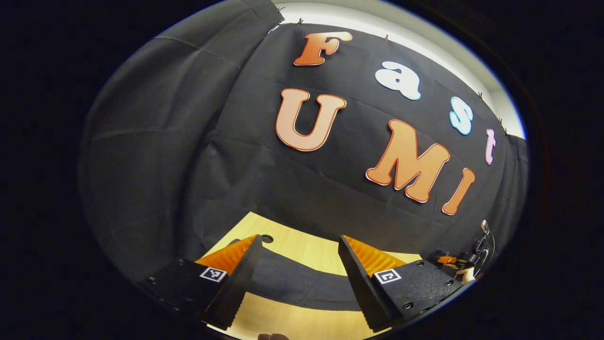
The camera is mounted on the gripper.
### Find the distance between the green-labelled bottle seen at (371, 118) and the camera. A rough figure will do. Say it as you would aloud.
can't see any green-labelled bottle

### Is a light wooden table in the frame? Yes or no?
yes

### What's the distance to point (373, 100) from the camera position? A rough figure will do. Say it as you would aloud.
fifty-two centimetres

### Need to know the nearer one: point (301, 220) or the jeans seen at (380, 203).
not in view

